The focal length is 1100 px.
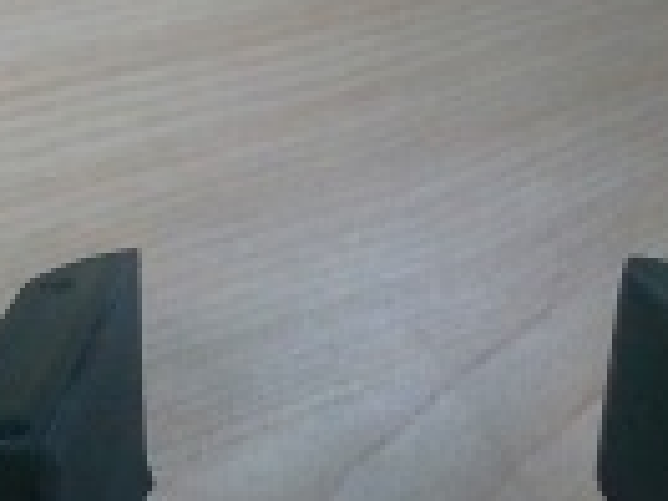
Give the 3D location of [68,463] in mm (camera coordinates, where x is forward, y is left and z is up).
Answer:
(78, 19, -15)

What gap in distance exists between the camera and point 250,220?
0.516 feet

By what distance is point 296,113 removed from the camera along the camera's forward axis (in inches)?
6.74

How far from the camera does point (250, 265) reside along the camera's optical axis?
152 millimetres

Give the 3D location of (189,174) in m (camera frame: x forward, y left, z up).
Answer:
(0.160, 0.021, 0.011)

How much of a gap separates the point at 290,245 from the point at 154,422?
34 mm

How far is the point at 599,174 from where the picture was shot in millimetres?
178

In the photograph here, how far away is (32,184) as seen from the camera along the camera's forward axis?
0.152 m

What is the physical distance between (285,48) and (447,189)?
36mm

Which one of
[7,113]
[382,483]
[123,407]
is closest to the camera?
[123,407]

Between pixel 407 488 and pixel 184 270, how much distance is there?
0.042m

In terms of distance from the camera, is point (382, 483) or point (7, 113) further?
point (7, 113)

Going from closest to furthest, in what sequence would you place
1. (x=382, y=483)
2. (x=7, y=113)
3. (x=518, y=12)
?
(x=382, y=483) < (x=7, y=113) < (x=518, y=12)

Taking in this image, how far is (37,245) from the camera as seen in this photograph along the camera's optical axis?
146mm

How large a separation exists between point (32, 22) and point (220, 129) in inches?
1.36

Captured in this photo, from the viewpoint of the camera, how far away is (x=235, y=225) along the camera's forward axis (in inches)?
6.13

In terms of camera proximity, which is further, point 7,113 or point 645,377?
point 7,113

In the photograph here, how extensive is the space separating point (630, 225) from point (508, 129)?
0.024 m

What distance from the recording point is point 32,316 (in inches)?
3.69

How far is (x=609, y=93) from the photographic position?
0.190 metres

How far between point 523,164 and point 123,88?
0.063 m

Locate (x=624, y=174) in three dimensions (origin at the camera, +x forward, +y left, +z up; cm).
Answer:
(17.9, -4.6, 1.2)

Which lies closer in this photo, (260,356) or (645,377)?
(645,377)
